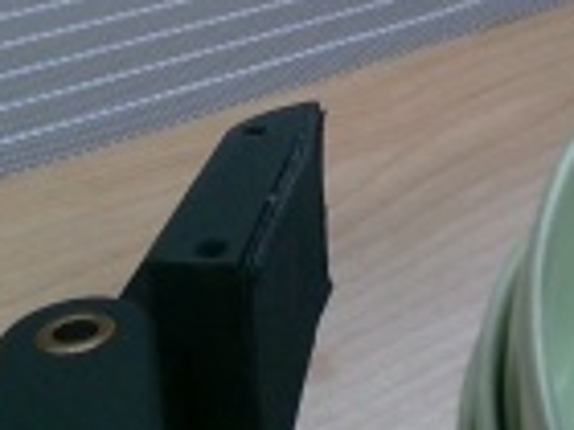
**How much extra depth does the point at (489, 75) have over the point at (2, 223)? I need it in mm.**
The point at (489, 75) is farther from the camera than the point at (2, 223) by 38 mm.

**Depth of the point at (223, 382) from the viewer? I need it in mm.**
From the lens, the point at (223, 382) is about 82 mm away.

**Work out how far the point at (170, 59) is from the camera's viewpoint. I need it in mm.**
The camera sees the point at (170, 59) at a depth of 289 mm.

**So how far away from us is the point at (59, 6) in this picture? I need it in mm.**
In this image, the depth of the point at (59, 6) is roughly 300 mm.

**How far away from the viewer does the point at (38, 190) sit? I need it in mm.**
The range from the camera to the point at (38, 190) is 259 mm.

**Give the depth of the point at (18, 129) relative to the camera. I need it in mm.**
The distance between the lens and the point at (18, 129) is 271 mm.

